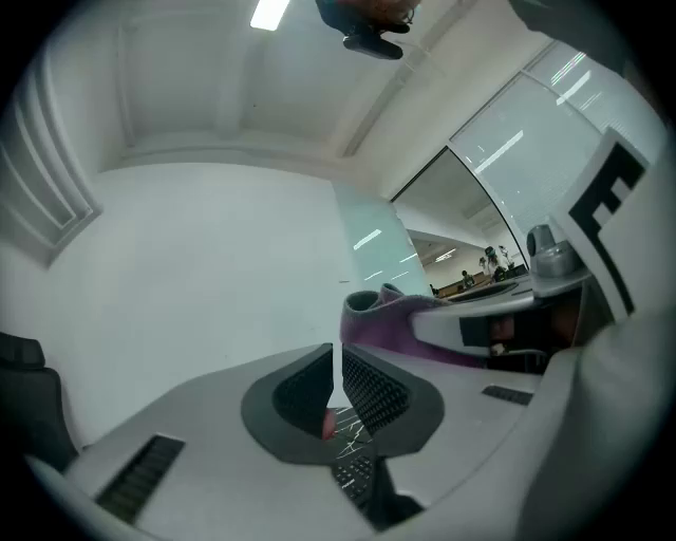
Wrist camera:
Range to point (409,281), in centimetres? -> 136.8 cm
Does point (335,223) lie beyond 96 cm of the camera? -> yes
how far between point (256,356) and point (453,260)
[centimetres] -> 552.9 cm
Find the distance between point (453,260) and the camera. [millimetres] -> 4361 mm
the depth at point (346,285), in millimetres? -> 1081 mm
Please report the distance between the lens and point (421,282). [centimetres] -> 144.9 cm
